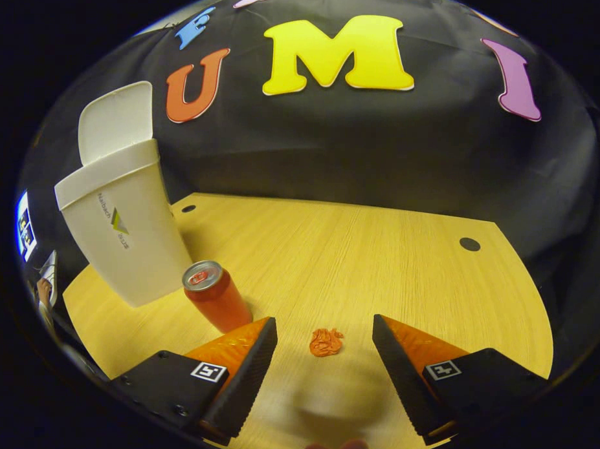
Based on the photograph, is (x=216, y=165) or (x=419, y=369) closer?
(x=419, y=369)

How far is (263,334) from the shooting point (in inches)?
4.73

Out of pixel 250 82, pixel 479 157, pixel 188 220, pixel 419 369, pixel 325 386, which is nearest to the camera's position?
pixel 419 369

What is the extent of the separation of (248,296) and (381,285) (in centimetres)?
22.8

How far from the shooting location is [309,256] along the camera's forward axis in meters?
0.397

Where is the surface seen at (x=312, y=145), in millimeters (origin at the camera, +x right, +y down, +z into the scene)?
(27, -222, 474)

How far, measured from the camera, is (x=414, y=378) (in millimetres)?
57

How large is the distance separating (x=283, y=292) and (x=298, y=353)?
0.121 meters

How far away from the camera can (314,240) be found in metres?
0.443

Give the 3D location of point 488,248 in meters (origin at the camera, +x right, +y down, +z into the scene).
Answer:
(0.439, 0.060, 0.333)

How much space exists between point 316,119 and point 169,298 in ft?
1.766

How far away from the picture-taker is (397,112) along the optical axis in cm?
34.6

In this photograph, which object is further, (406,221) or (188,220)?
(188,220)

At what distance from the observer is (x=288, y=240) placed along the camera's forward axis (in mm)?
458

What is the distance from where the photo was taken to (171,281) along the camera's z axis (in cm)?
32.4

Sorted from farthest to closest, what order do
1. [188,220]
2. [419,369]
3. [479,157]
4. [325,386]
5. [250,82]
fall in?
[188,220] → [250,82] → [479,157] → [325,386] → [419,369]

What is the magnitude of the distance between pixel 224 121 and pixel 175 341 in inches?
23.65

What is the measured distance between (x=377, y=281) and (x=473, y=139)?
0.420 metres

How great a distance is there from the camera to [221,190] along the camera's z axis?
694 mm

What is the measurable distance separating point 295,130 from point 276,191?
8.97 inches

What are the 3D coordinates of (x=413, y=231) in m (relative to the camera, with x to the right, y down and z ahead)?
(0.265, 0.017, 0.431)

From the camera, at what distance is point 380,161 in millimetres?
445
